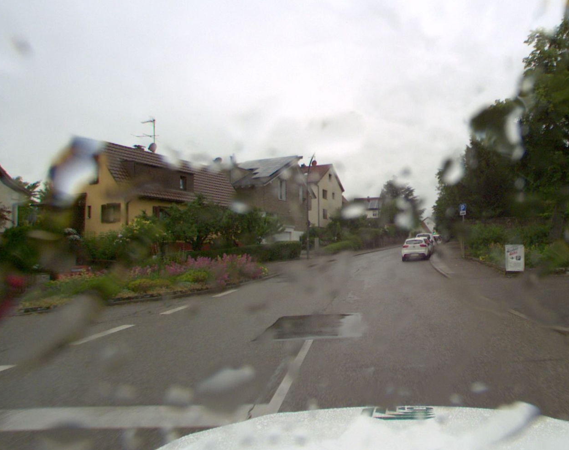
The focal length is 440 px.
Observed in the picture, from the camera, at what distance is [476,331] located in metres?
6.52

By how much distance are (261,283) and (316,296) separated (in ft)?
16.6

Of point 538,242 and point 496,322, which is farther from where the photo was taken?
point 538,242

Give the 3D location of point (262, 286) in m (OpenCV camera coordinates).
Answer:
(-0.60, 2.12, 16.15)

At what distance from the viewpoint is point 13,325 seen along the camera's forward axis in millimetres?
11145

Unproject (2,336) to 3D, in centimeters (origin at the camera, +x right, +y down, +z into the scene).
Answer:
(-501, 208, 972)

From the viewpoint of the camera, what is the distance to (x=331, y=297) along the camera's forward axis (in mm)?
11893

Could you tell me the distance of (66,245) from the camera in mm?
29924

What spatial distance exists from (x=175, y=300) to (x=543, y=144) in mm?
17016

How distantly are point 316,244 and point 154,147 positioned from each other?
2006 centimetres

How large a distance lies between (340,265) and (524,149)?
12.0 metres

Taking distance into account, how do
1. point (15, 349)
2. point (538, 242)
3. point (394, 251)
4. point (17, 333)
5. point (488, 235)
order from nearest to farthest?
1. point (15, 349)
2. point (17, 333)
3. point (538, 242)
4. point (488, 235)
5. point (394, 251)

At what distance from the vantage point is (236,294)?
14.2m

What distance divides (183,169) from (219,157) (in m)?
14.7

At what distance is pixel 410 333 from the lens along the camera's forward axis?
6.83m

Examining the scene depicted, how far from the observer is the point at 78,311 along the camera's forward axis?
43.1ft

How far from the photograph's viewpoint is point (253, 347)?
688cm

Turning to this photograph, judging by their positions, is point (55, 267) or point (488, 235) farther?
point (55, 267)

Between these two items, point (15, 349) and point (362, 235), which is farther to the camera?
point (362, 235)

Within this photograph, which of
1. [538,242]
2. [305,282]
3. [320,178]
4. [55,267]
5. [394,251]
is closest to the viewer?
[305,282]

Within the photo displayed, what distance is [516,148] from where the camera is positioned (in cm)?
1836

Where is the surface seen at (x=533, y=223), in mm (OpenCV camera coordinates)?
(13545, -142, 21732)

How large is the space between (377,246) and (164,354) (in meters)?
57.3
